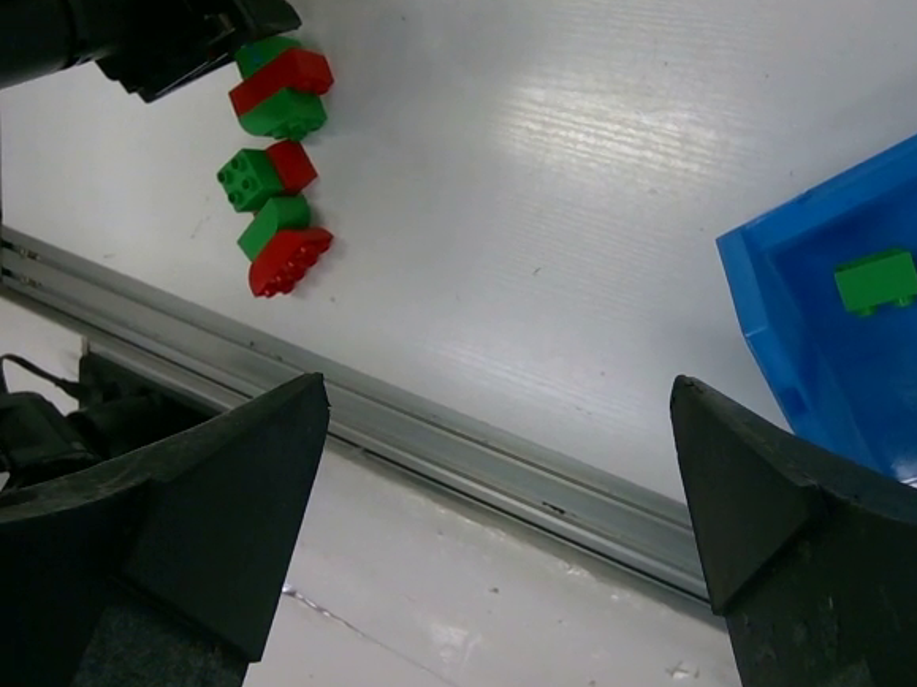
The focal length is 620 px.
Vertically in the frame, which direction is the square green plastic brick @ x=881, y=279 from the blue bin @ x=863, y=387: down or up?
Up.

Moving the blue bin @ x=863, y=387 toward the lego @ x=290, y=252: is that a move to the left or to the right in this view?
Left.

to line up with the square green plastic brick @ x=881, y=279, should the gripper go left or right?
Right.

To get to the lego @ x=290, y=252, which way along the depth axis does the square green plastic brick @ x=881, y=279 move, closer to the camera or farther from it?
Farther.

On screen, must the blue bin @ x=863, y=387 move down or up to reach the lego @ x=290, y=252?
Up.

